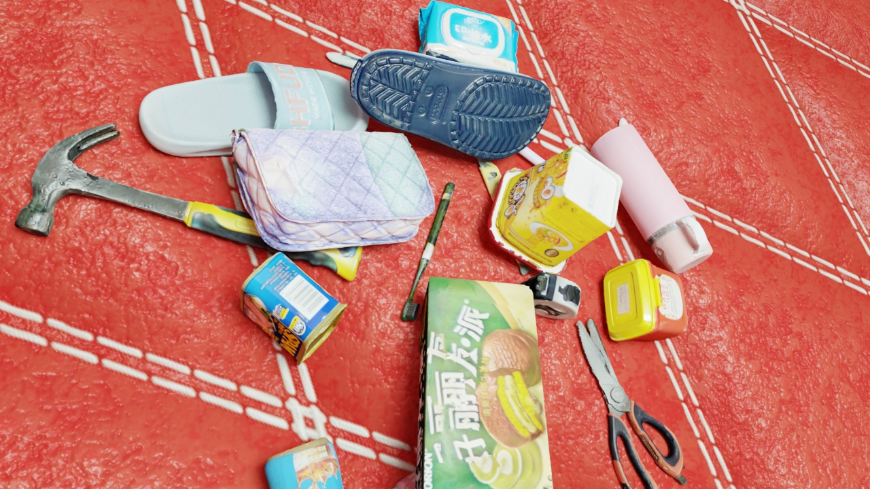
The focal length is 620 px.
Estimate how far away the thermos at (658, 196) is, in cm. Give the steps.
Edge pixels: (605, 132), (694, 266)
Physical span across the view ≈ 20.4 cm
Span in pixels = √((694 - 605)² + (266 - 132)²) = 161 px
Depth = focal length × physical span / span in pixels = 620 × 20.4 / 161 = 78.6 cm
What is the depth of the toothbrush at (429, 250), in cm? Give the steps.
Edge pixels: (452, 182), (406, 321)
Physical span across the view ≈ 17.0 cm
Span in pixels = √((452 - 406)² + (321 - 182)²) = 146 px
Depth = focal length × physical span / span in pixels = 620 × 17.0 / 146 = 72.2 cm
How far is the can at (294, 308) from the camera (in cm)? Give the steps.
Edge pixels: (253, 271), (326, 339)
Physical span across the view ≈ 9.7 cm
Span in pixels = √((326 - 253)² + (339 - 271)²) = 100 px
Depth = focal length × physical span / span in pixels = 620 × 9.7 / 100 = 60.1 cm
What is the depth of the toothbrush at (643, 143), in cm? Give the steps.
Edge pixels: (626, 120), (641, 231)
Physical span across the view ≈ 15.4 cm
Span in pixels = √((641 - 626)² + (231 - 120)²) = 112 px
Depth = focal length × physical span / span in pixels = 620 × 15.4 / 112 = 85.2 cm
